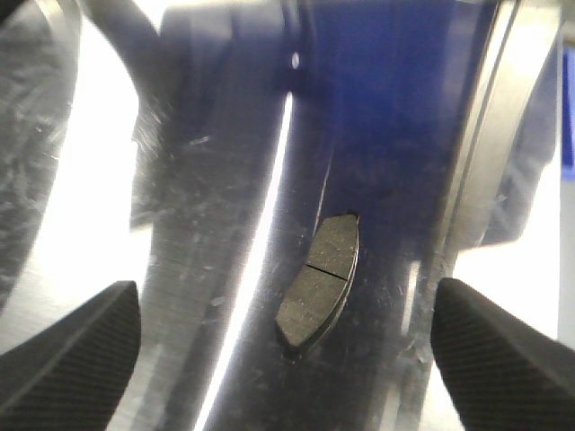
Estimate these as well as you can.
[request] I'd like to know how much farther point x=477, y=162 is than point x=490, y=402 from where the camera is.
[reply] Around 10.4in, I think.
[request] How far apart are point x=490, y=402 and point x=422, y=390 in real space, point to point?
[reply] Straight line: 7.8in.
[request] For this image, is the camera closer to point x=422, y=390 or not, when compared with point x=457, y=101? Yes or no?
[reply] Yes.
